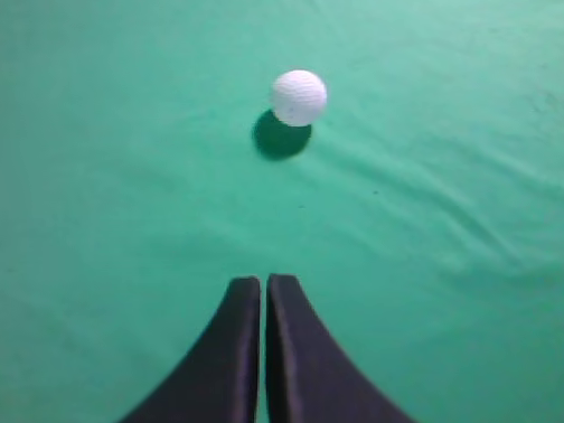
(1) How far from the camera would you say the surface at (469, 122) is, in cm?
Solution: 42.9 cm from the camera.
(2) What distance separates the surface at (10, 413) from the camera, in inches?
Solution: It's roughly 11.4 in from the lens.
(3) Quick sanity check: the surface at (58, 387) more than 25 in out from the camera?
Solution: nope
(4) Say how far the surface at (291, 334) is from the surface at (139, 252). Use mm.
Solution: Around 262 mm, point to point.
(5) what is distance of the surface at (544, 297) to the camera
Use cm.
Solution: 36.9 cm, roughly.
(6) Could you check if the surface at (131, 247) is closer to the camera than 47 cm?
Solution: yep
